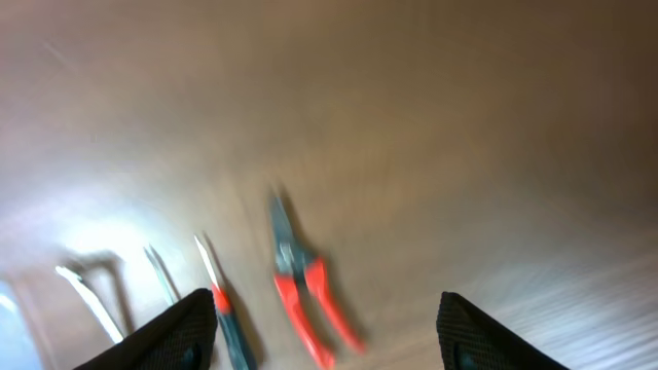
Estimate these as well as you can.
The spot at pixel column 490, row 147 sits 32.0 cm from the camera.
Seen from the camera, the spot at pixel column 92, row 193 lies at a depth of 35.1 cm.
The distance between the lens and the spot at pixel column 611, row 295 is 30.6 cm.
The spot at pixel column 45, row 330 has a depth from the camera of 35.0 cm.
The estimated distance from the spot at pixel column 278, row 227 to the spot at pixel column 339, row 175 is 8.1 cm.
